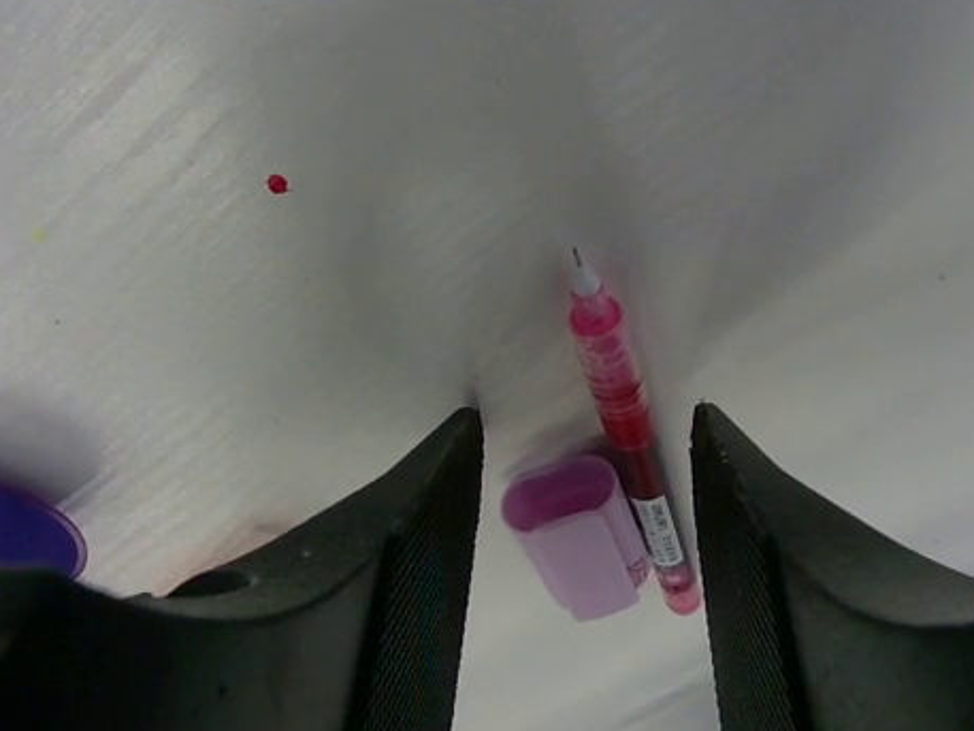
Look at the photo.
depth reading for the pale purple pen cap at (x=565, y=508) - 6.1 inches.
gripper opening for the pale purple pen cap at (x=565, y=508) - 0.8 inches.
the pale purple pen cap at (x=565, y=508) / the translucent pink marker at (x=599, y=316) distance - 1.7 inches.
